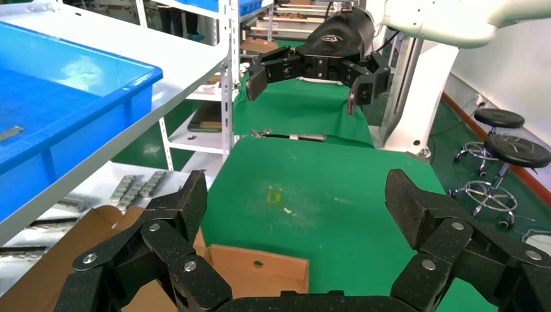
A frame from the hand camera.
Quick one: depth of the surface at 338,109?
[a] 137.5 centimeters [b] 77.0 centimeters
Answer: [a]
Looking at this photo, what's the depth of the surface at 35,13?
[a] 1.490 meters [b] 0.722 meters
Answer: [b]
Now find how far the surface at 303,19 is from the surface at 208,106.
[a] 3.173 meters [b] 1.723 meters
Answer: [b]
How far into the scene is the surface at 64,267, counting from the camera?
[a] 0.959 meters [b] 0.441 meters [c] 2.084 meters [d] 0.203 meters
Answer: [b]
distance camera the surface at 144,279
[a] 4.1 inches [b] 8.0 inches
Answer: [a]
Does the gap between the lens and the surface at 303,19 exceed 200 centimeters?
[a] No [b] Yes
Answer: [b]
